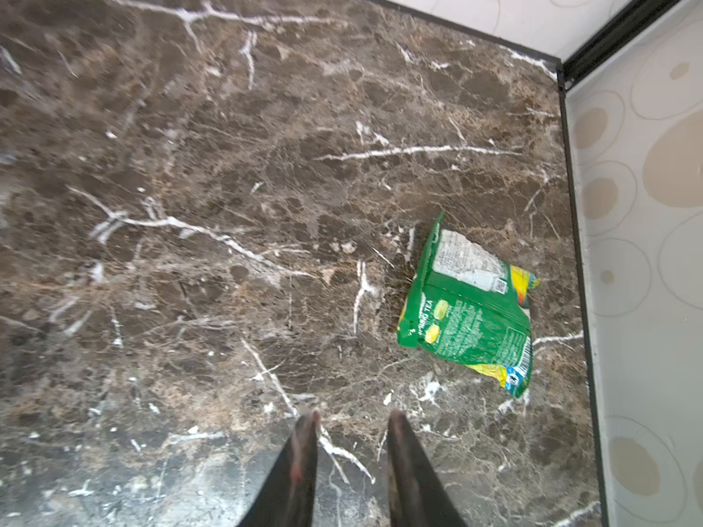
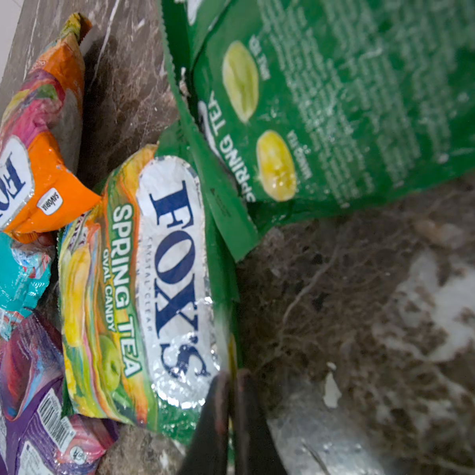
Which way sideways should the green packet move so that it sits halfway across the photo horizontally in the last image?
Right
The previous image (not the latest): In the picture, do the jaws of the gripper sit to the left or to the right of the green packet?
Left
